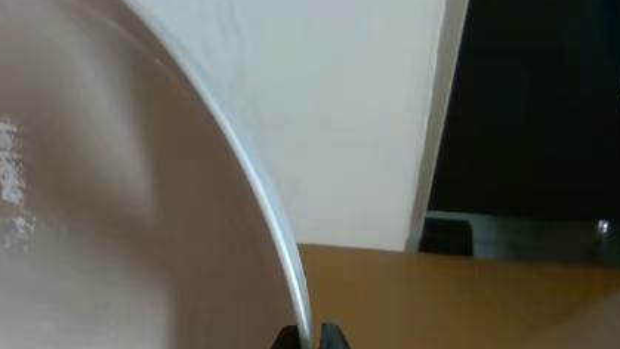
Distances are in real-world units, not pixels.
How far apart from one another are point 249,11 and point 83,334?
14.70 inches

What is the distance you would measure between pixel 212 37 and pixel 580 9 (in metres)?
0.35

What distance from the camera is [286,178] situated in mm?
670

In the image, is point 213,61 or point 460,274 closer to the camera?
point 213,61

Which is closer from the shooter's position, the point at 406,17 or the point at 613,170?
the point at 406,17

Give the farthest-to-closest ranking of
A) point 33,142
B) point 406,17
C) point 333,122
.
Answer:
point 333,122 > point 406,17 > point 33,142

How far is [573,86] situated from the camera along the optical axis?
0.54 meters

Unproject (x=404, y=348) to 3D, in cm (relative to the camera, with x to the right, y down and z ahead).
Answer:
(14.3, 26.4, 72.2)

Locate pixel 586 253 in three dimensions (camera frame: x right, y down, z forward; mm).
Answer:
(459, 132, 796)

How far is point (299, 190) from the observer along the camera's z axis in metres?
0.69

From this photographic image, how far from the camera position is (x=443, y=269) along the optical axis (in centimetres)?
80.8

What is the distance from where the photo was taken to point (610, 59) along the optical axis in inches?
20.08

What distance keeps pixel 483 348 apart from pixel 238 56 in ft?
1.83

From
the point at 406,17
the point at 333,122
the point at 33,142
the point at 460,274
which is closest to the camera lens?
the point at 33,142

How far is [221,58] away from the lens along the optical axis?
49.8cm

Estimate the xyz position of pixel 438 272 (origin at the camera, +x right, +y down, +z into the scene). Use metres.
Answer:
(0.216, 0.166, 0.806)

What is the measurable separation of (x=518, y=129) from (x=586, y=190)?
189 mm

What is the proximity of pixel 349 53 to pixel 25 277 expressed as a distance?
40.4 cm

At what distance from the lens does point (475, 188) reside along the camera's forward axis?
707 mm

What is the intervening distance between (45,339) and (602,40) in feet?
1.79

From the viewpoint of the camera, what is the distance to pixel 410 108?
0.55m

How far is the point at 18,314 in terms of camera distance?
12.9 cm

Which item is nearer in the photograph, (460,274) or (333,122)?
(333,122)
